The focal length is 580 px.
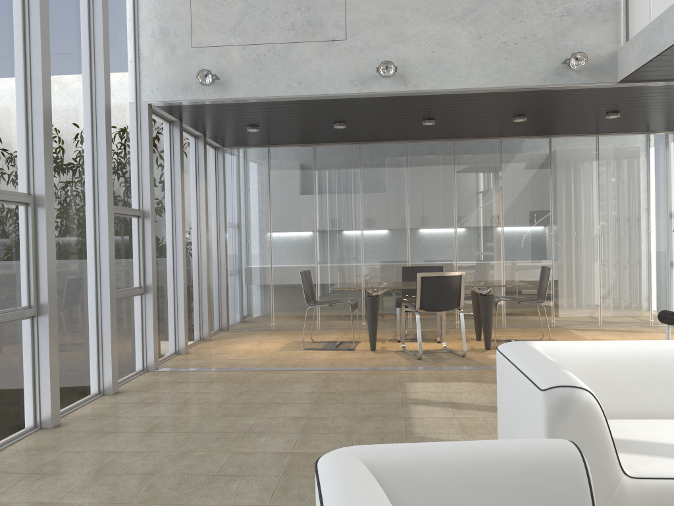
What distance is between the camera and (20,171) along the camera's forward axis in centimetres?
394

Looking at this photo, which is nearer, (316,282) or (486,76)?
(486,76)

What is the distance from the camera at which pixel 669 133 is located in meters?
8.11

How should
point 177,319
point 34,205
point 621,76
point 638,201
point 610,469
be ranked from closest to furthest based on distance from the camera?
point 610,469 → point 34,205 → point 621,76 → point 177,319 → point 638,201

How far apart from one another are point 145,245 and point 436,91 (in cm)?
324

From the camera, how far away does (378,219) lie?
27.6 ft

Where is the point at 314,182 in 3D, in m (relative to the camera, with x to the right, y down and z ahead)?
(-0.33, -1.02, 8.50)

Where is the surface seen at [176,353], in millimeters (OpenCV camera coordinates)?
(-1860, 1165, 6774)

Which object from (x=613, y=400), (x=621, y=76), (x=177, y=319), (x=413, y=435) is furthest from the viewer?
(x=177, y=319)

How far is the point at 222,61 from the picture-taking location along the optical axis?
576 centimetres

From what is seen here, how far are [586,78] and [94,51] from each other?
4432 millimetres

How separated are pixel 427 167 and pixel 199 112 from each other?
346 cm

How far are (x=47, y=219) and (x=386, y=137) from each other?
5.00 meters

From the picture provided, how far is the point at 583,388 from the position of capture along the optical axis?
84.3 inches

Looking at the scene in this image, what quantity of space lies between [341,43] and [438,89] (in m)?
1.03

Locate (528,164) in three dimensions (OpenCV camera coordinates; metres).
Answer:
(2.70, -1.25, 8.24)

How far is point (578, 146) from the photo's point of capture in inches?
322

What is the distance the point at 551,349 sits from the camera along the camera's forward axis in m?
2.89

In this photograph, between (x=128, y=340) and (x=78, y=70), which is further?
(x=128, y=340)

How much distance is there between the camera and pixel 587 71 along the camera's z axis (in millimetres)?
5492

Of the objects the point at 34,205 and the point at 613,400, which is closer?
the point at 613,400

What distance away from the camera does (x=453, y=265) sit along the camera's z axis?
8310 millimetres

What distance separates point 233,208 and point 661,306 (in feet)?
20.4
